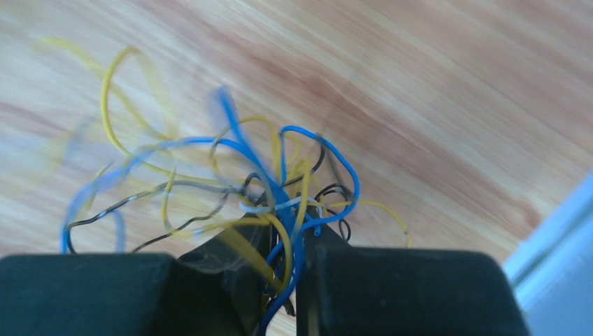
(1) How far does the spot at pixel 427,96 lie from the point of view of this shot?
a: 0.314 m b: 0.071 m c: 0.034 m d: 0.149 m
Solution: d
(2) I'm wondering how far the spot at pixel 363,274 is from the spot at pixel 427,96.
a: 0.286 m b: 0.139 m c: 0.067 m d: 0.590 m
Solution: b
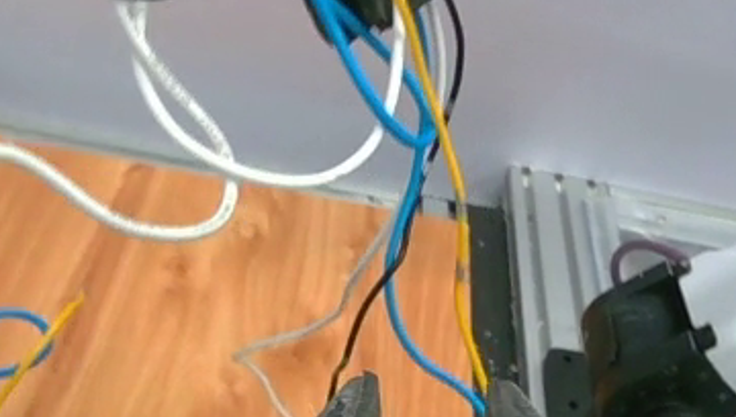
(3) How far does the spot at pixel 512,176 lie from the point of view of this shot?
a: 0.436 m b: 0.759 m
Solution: b
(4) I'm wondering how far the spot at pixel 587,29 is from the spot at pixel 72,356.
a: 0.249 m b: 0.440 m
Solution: b
